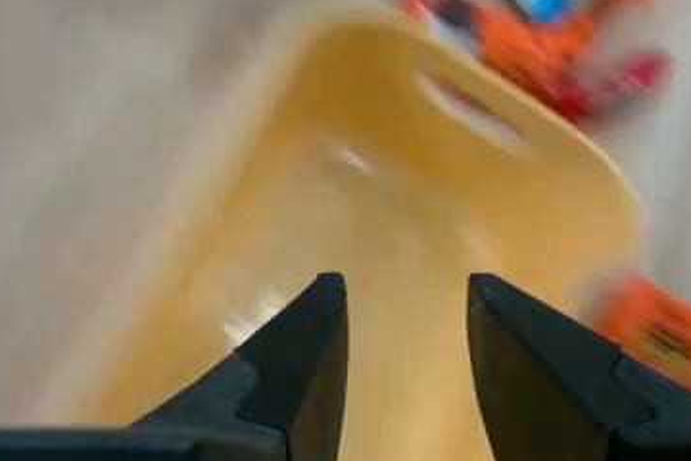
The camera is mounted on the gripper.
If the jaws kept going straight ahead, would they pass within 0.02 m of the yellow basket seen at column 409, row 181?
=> no
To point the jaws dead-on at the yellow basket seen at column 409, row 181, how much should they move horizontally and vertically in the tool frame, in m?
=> right: 0.015 / down: 0.036
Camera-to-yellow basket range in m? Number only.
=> 0.277
